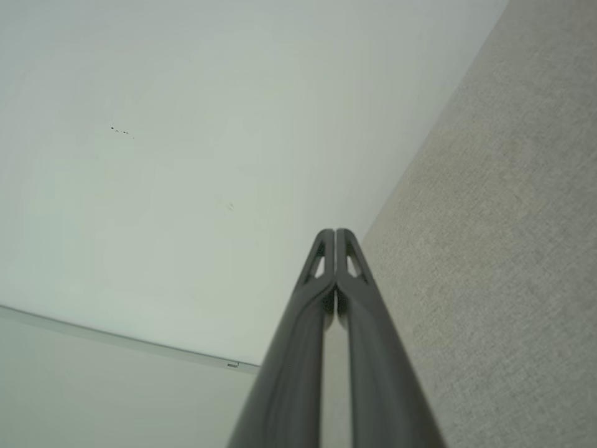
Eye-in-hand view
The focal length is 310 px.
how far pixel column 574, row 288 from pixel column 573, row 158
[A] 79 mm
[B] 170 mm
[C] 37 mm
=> A
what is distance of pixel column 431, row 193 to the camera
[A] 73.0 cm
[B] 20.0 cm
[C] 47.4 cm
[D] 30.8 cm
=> D
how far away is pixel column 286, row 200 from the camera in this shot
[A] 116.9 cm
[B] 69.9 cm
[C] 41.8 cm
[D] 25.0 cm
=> B
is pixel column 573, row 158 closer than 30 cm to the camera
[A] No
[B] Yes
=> B
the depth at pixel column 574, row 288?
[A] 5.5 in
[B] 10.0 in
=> A
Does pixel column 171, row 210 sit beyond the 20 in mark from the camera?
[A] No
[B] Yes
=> B
